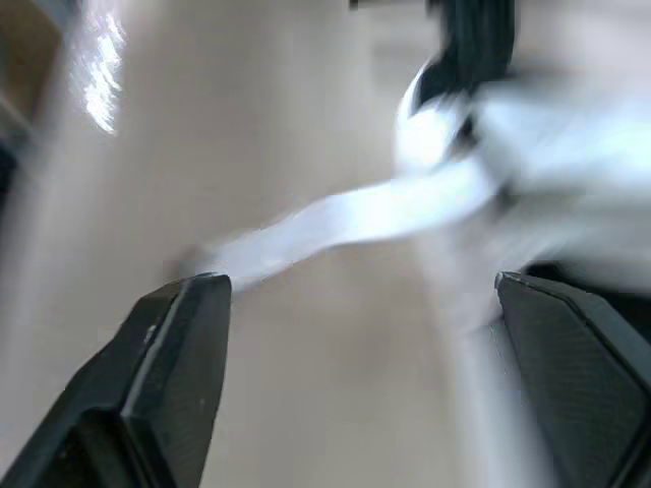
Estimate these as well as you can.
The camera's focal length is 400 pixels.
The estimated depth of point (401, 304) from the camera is 16 cm.
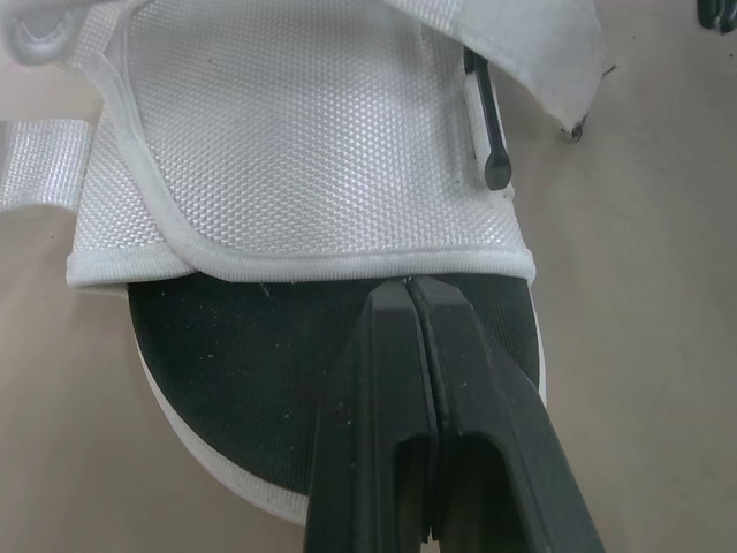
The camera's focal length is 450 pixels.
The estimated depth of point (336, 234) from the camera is 10 cm.
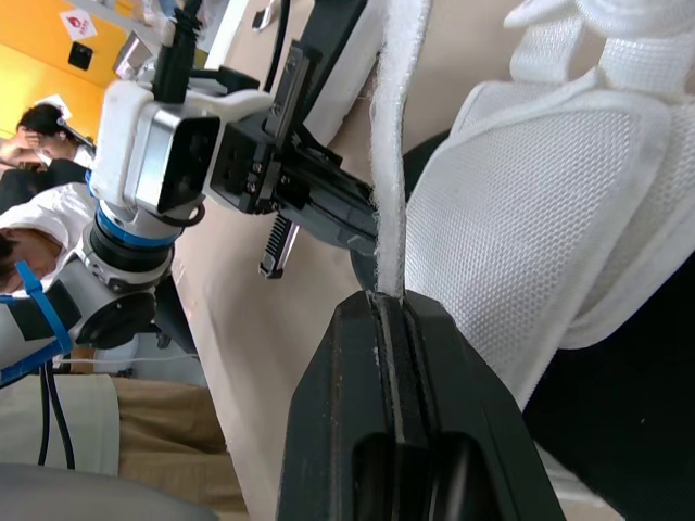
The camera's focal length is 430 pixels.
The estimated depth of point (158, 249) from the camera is 30 cm.
